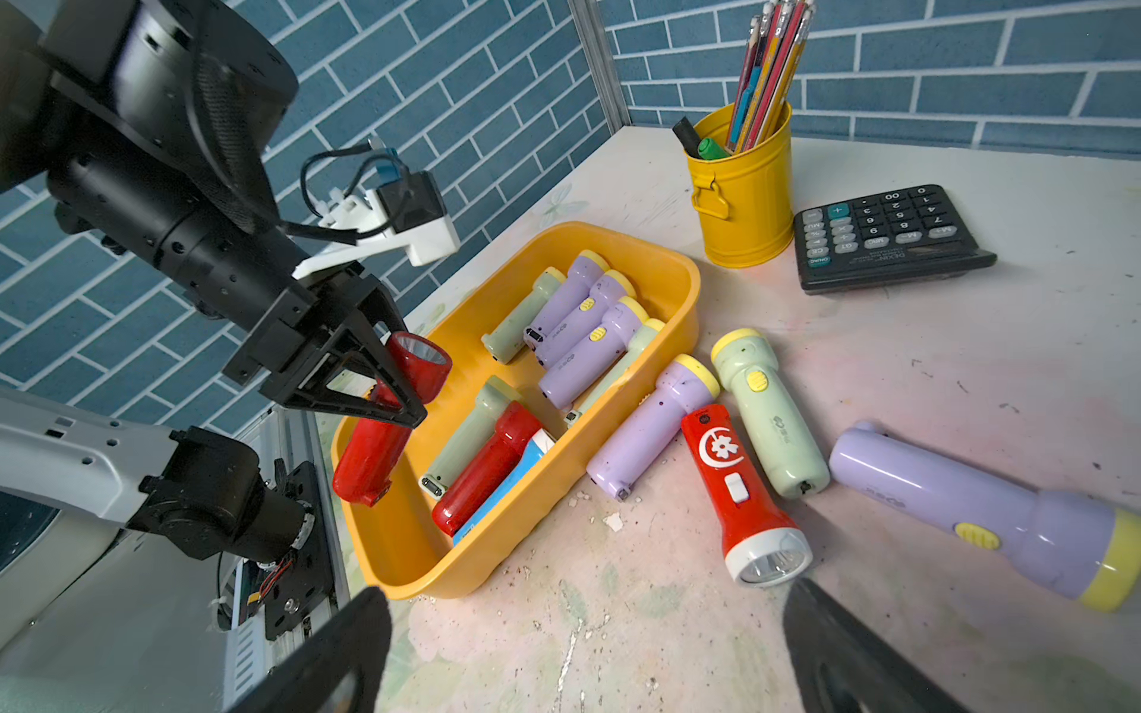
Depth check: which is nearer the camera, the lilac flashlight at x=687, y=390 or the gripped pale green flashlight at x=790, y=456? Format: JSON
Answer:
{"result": "gripped pale green flashlight"}
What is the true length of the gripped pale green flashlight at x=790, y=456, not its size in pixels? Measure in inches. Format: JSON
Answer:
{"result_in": 4.8}
